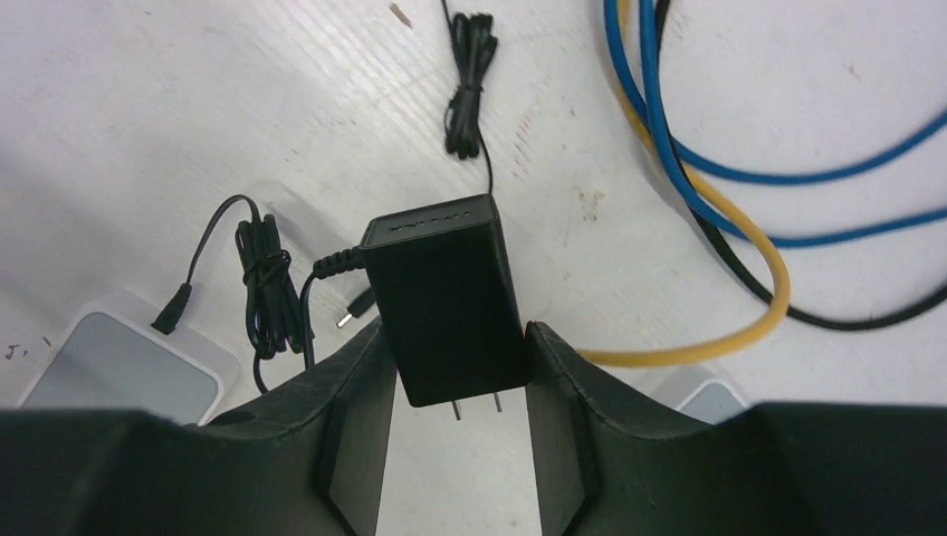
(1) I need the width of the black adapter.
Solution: 3.7 centimeters
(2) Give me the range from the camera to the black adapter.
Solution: 12.8 centimeters
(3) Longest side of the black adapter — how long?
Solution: 5.7 centimeters
